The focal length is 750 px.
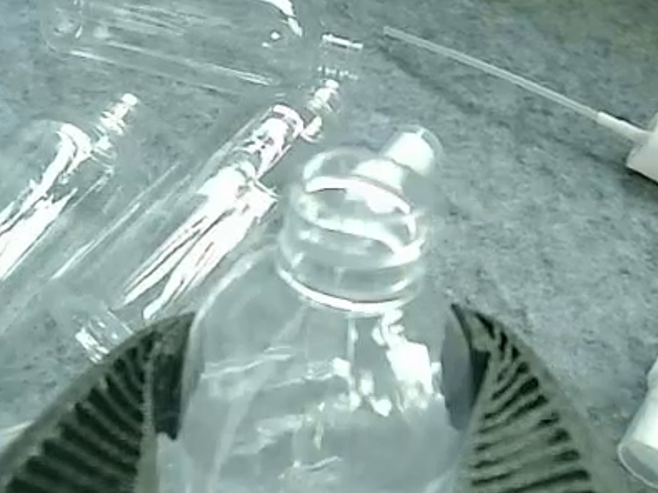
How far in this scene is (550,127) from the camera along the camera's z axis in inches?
11.28

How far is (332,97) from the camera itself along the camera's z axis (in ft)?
0.931

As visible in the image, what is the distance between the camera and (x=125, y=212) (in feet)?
0.791

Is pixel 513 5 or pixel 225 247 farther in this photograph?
pixel 513 5

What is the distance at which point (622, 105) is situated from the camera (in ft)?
0.980

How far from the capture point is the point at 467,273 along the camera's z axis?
9.53 inches

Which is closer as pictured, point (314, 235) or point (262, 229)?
point (314, 235)

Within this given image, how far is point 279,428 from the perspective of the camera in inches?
4.11

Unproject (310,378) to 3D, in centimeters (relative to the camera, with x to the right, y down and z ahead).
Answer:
(-0.3, 1.8, 10.4)

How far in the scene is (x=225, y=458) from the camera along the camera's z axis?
0.351ft

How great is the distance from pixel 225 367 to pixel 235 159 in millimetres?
159

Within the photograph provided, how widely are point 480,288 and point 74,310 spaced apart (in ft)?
0.404

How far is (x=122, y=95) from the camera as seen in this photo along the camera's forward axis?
271 mm

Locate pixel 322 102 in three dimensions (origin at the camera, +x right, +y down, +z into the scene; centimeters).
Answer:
(-0.2, -5.5, 28.1)

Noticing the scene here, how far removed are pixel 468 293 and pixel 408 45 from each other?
121 mm

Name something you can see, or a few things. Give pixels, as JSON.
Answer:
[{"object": "clear bottle", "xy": [348, 239]}]

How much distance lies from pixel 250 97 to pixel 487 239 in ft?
0.334

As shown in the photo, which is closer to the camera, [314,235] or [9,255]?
[314,235]
